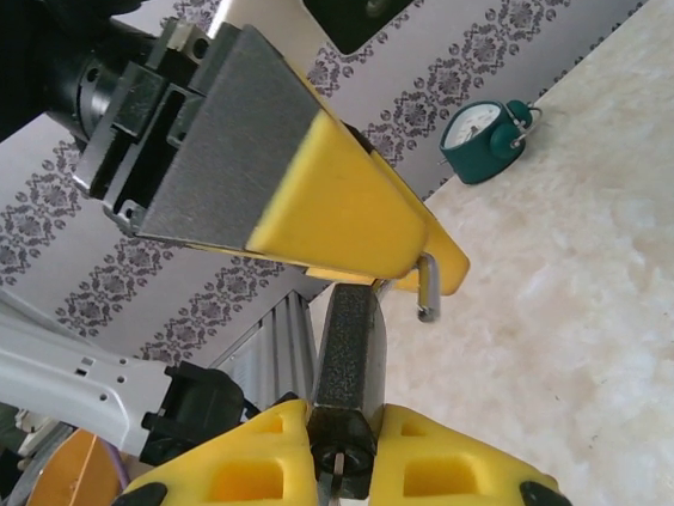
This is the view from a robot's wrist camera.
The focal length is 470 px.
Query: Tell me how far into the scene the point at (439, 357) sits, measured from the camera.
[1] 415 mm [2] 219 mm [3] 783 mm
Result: [1] 415 mm
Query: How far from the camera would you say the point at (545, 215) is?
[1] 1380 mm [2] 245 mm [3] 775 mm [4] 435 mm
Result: [4] 435 mm
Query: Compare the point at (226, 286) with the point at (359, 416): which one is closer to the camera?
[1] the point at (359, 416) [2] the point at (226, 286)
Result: [1] the point at (359, 416)
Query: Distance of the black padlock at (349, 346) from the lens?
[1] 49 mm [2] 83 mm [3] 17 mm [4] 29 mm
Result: [2] 83 mm
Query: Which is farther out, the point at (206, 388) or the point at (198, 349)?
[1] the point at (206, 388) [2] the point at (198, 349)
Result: [2] the point at (198, 349)
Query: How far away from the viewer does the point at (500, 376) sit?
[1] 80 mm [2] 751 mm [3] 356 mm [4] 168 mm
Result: [3] 356 mm
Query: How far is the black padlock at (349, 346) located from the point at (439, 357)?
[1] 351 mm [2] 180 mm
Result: [1] 351 mm
